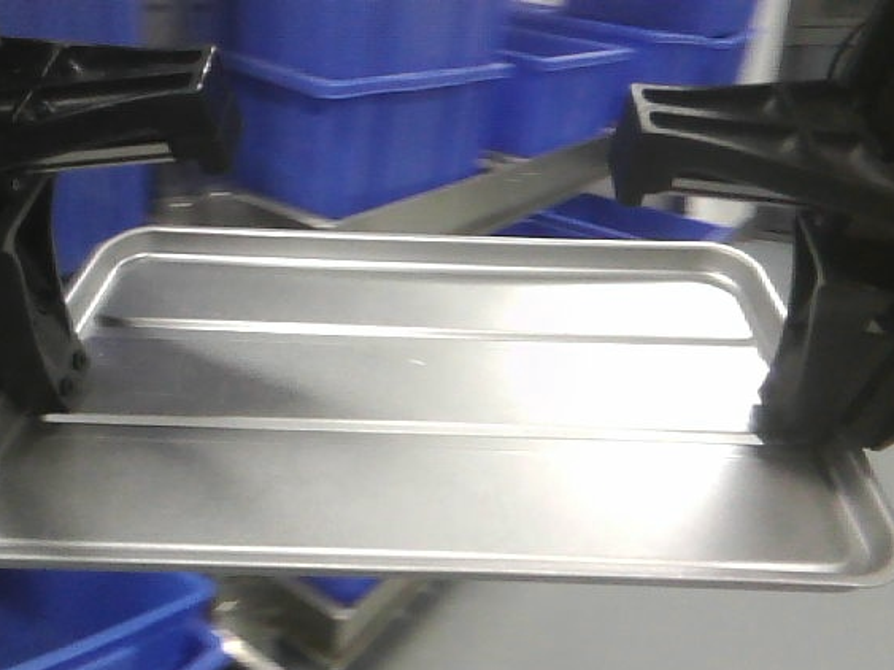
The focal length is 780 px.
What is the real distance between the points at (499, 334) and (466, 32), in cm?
76.4
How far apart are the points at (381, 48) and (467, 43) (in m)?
0.14
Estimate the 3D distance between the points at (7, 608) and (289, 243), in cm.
84.7
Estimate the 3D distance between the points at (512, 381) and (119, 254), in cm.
15.0
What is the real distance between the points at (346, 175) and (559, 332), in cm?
69.3
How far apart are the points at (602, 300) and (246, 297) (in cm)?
12.4
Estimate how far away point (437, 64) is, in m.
0.89
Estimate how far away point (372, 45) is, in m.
0.82
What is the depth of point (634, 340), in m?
0.26
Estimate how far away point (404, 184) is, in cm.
92.9
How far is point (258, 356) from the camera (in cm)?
24.4
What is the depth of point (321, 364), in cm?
24.3
